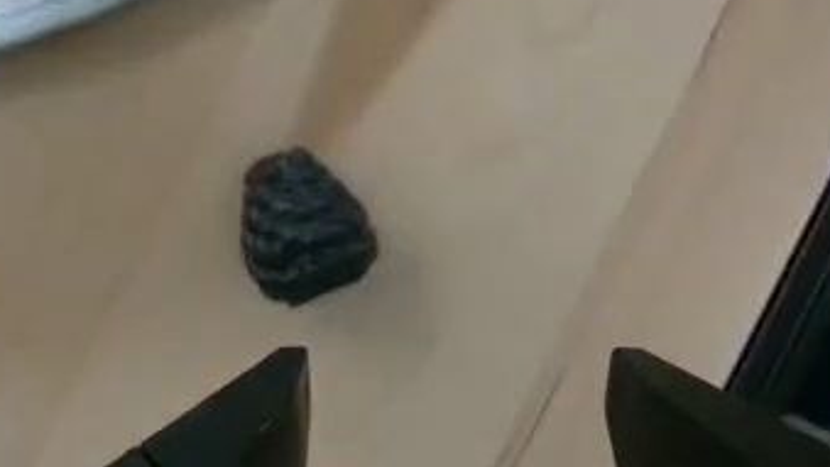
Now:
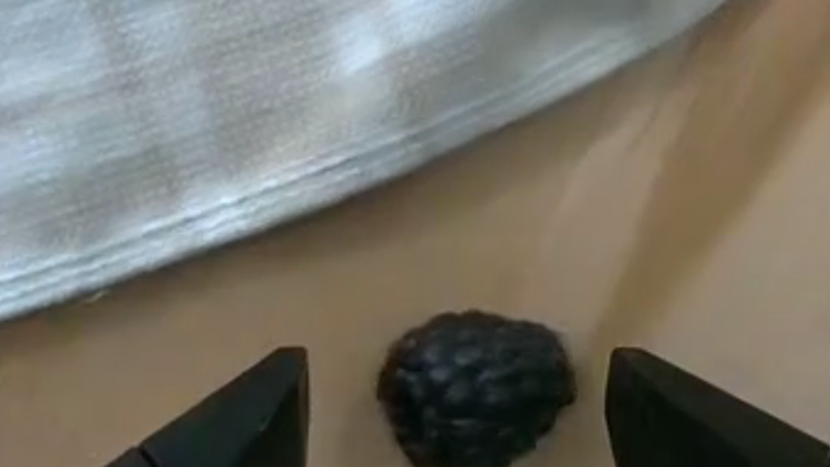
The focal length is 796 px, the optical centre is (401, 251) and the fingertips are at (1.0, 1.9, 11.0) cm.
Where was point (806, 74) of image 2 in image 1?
out of view
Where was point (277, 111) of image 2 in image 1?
out of view
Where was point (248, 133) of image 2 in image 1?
out of view
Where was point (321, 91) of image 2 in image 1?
out of view
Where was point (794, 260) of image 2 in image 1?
[446, 98]
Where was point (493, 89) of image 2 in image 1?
out of view
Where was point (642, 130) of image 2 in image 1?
out of view
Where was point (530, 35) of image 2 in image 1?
out of view
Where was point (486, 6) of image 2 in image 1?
out of view
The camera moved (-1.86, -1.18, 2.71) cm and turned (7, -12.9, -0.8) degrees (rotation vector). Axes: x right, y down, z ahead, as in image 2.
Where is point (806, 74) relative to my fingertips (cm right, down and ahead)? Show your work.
Match in image 1: out of view, so can't triangulate
Estimated depth ≈ 12.5 cm
Right of the camera = (x − centre x) × depth / focal length = (806 − 401) × 12.5 / 796 = 6.4 cm
Down from the camera = (y − centre y) × depth / focal length = (74 − 251) × 12.5 / 796 = -2.8 cm
From the fingertips = (right, down, depth) − fingertips = (6.4, -2.8, 12.5) − (1.0, 1.9, 11.0) = (5.4, -4.7, 1.5) cm
If I closed now, would that point be between the fingertips? no
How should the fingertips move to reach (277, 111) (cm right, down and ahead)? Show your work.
Match in image 1: out of view, so can't triangulate
Estimated depth ≈ 11.2 cm
Right of the camera = (x − centre x) × depth / focal length = (277 − 401) × 11.2 / 796 = -1.7 cm
Down from the camera = (y − centre y) × depth / focal length = (111 − 251) × 11.2 / 796 = -2.0 cm
From the fingertips = (right, down, depth) − fingertips = (-1.7, -2.0, 11.2) − (1.0, 1.9, 11.0) = (-2.7, -3.9, 0.2) cm
If I closed now, would that point be between the fingertips? no
